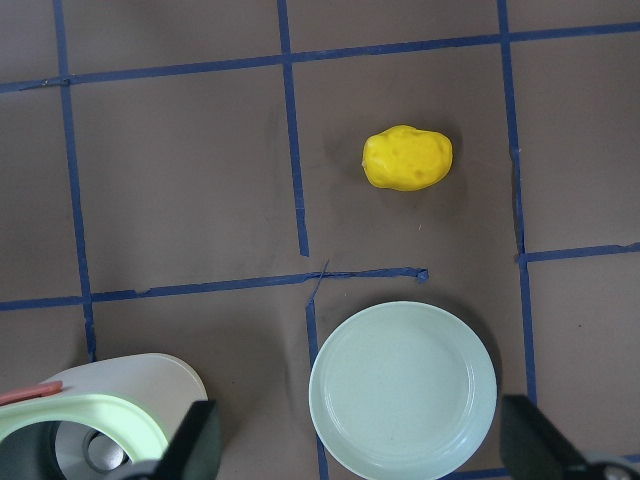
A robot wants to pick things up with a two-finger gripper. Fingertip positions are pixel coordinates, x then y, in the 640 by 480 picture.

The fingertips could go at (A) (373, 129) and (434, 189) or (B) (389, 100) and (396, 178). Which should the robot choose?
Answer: A

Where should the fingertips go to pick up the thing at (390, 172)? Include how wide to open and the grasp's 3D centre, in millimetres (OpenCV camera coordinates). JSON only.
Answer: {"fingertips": [[402, 200], [407, 119]], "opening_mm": 84, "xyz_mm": [82, -80, 484]}

